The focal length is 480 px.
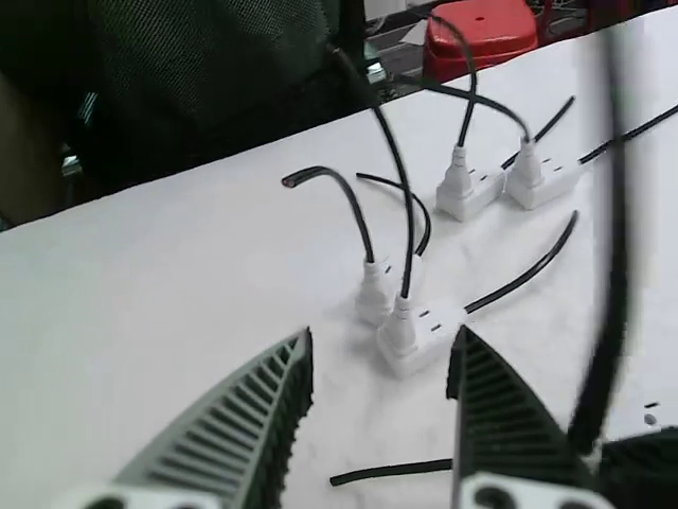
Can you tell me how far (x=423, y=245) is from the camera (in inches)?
11.90

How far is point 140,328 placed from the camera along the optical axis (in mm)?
297

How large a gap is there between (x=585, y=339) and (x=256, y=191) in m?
0.23

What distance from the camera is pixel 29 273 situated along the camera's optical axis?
336 millimetres

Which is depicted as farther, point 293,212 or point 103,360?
point 293,212

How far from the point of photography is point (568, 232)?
0.959 feet

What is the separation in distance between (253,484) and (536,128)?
33.8 cm

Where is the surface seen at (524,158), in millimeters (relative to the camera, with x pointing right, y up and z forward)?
(123, 56, 303)

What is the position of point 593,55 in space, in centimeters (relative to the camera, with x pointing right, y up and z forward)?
(21.8, 15.7, 39.5)

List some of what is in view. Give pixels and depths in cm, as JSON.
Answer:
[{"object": "white outlet socket", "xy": [417, 334], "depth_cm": 26.4}]

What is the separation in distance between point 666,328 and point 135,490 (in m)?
0.27

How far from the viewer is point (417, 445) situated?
0.776 feet

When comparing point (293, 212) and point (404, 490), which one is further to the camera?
point (293, 212)

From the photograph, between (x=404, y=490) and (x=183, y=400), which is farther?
(x=183, y=400)

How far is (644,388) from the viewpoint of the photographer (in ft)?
0.78

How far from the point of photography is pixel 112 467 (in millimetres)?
253

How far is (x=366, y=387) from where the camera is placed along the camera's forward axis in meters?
0.26

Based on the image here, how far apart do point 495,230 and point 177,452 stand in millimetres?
258
